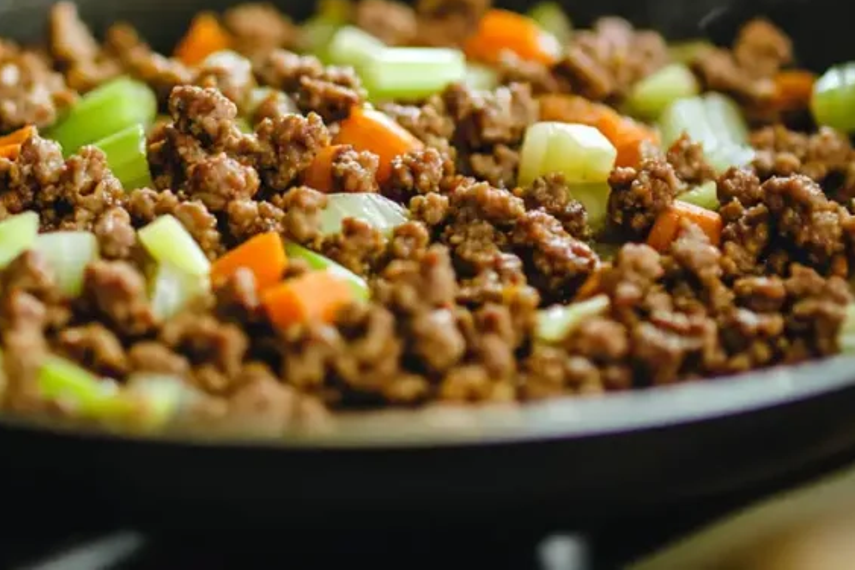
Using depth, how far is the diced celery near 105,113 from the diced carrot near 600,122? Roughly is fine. 8 centimetres
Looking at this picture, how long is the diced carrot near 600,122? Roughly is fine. 2 centimetres
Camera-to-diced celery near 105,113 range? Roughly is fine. 43 centimetres
